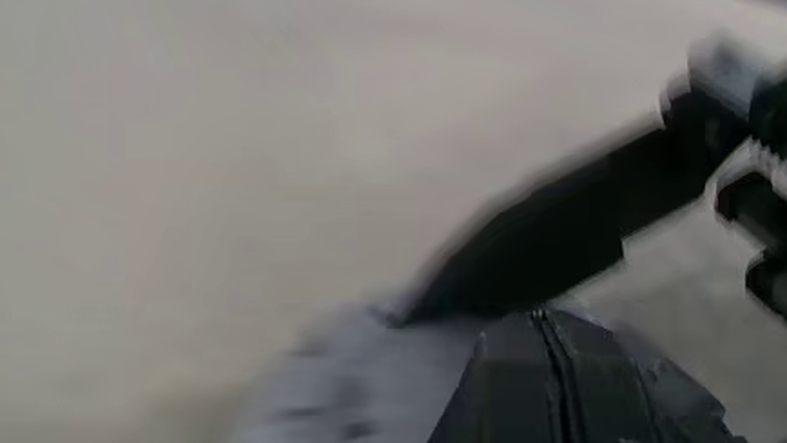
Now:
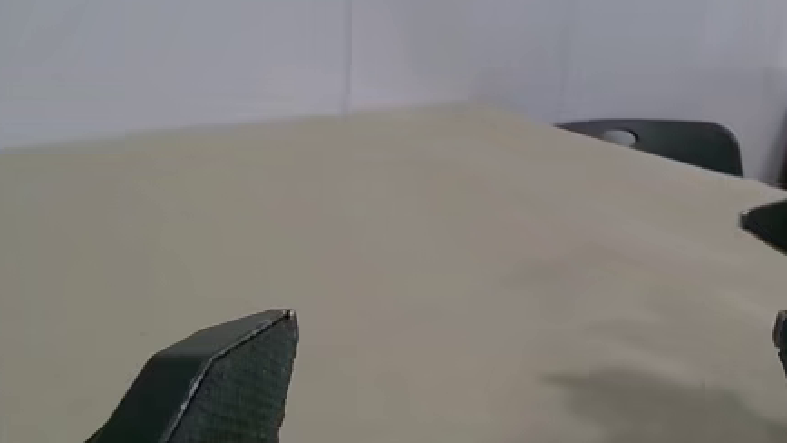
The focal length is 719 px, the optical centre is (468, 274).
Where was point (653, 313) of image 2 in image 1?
[413, 77]
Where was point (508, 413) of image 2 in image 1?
[213, 210]
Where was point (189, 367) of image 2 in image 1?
on the gripper
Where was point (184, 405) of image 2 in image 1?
on the gripper
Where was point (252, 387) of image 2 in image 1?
on the gripper
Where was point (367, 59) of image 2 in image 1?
out of view
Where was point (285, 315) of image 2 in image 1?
on the gripper
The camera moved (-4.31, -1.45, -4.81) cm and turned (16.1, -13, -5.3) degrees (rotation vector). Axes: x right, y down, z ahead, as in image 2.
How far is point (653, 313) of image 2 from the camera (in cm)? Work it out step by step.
Same point in image 1: (413, 77)
Lens distortion: small
Without the rotation = (413, 77) rotated by (-16.1, 13, 5.3) degrees = (586, 287)
Shift in x = 586 - 653 = -67 px
Pixels from centre = 586 - 468 = 118 px
Depth = (focal length · move right - pixels from centre · move ahead) / shift = (719 · (-4.31) - 118 · (-4.81)) / (-67) = (-3098.89 - (-567.58)) / (-67) = -2531.31 / (-67) = 37.8 cm
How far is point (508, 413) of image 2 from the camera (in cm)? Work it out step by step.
Same point in image 1: (213, 210)
Lens distortion: small
Without the rotation = (213, 210) rotated by (-16.1, 13, 5.3) degrees = (382, 397)
Shift in x = 382 - 508 = -126 px
Pixels from centre = 382 - 468 = -86 px
Depth = (focal length · move right - pixels from centre · move ahead) / shift = (719 · (-4.31) - (-86) · (-4.81)) / (-126) = (-3098.89 - 413.66) / (-126) = -3512.55 / (-126) = 27.9 cm
